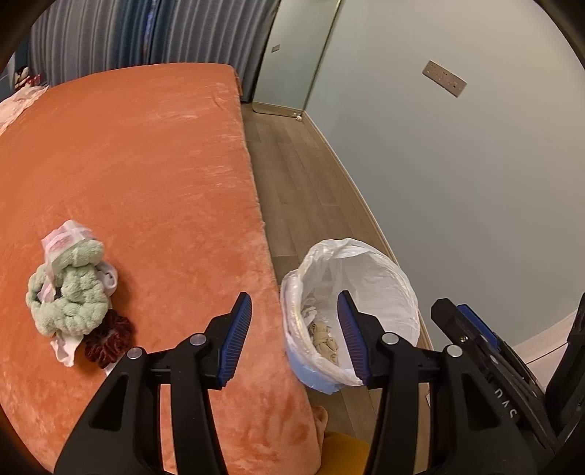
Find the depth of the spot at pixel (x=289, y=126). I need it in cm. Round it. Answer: 173 centimeters
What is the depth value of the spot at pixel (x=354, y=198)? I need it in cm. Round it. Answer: 133 centimeters
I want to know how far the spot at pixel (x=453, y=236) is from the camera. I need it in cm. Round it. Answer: 77 centimeters
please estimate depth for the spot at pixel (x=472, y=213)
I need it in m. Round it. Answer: 0.68 meters
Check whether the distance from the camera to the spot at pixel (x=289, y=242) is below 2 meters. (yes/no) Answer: yes
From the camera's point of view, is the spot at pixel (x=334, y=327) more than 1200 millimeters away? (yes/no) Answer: no
